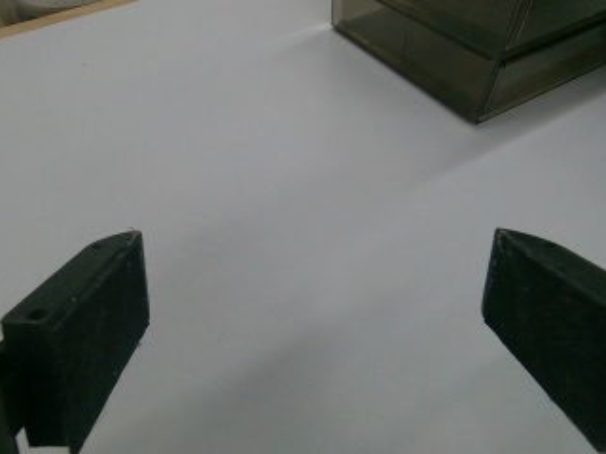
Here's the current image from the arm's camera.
**Question:** Let me know the depth of the point at (x=135, y=366). Give it in inches. Tell me briefly.
**Answer:** 5.6 inches from the camera.

**Question:** is the point at (x=230, y=23) nearer to camera compared to the point at (x=328, y=131)
Return a boolean.
**Answer:** False

**Question:** how far between the point at (x=328, y=131) and the point at (x=230, y=23)
Give it in inches. Tell me briefly.
**Answer:** Approximately 5.7 inches.

**Question:** What's the depth of the point at (x=80, y=174) in this frame in inches? Tell me briefly.
**Answer:** Around 8.0 inches.

**Question:** How far off is the point at (x=224, y=296) from the point at (x=135, y=366) in inches? Tell me briefly.
**Answer:** The distance is about 1.6 inches.

**Question:** Tell me if the point at (x=224, y=296) is beyond 10 inches from the camera. Return a boolean.
**Answer:** False

